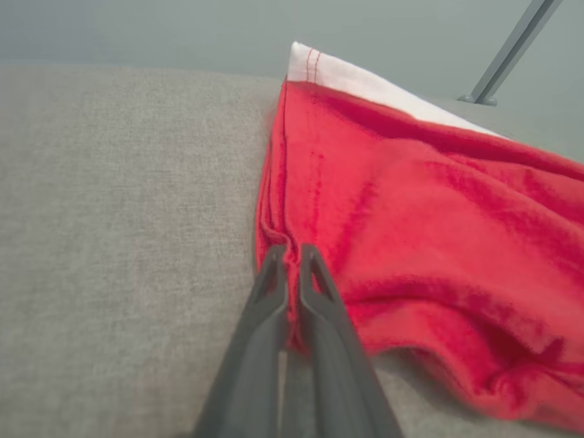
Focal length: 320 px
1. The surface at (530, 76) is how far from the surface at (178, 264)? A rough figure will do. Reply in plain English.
roughly 0.78 m
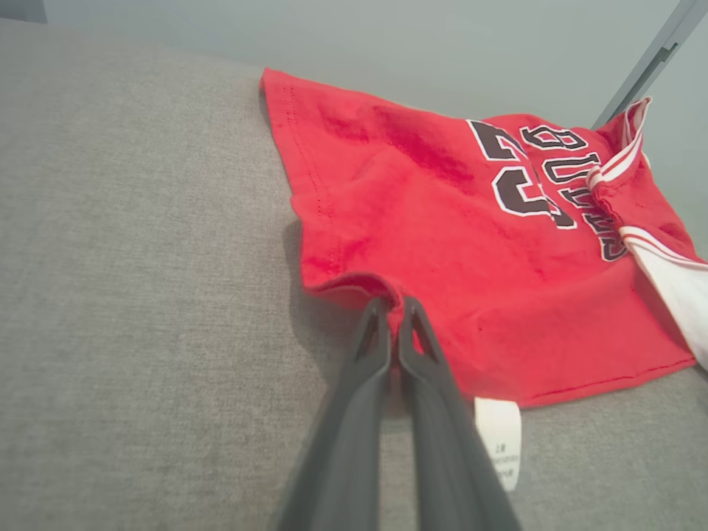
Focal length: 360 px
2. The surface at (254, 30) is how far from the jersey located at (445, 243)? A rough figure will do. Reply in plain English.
roughly 0.53 m
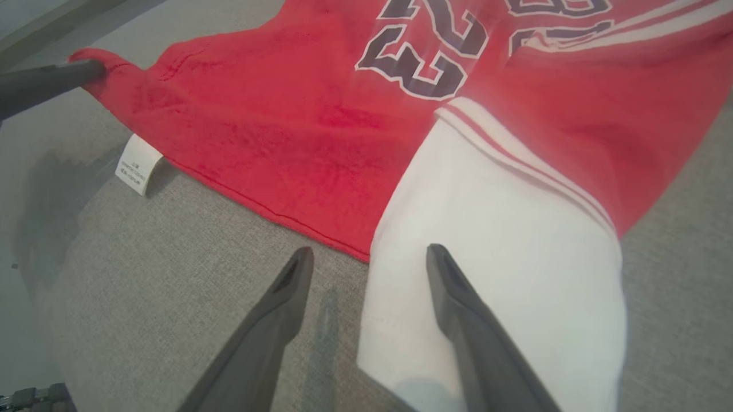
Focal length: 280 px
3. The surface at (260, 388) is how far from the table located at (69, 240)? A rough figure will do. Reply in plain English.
roughly 0.21 m
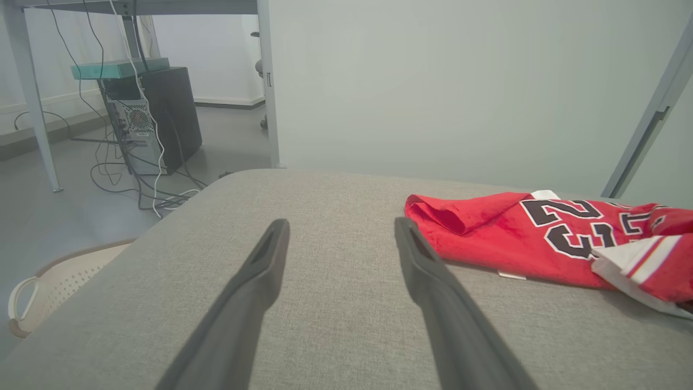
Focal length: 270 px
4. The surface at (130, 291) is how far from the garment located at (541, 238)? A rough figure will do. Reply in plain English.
roughly 0.42 m
